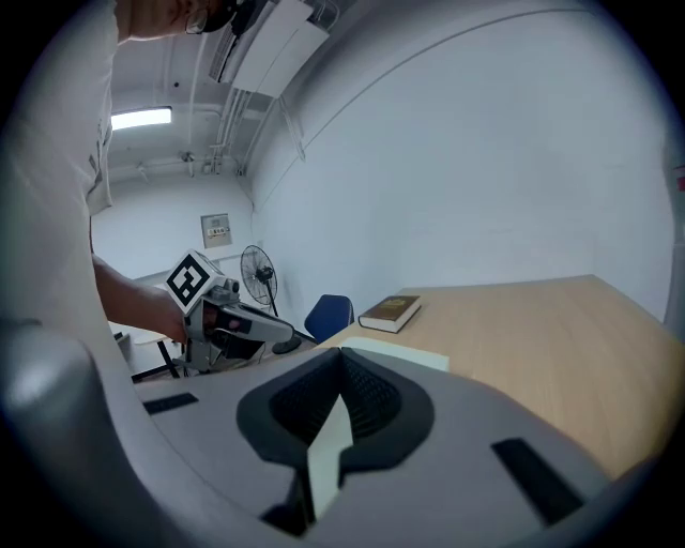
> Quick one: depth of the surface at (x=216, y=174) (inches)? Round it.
86 inches.
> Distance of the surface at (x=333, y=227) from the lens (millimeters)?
1307 millimeters.
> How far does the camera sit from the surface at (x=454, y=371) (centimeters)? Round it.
26 centimeters.
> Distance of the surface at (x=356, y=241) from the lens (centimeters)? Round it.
117 centimeters.
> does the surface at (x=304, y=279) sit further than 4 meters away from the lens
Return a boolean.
False
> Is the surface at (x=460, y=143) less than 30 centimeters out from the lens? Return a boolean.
False
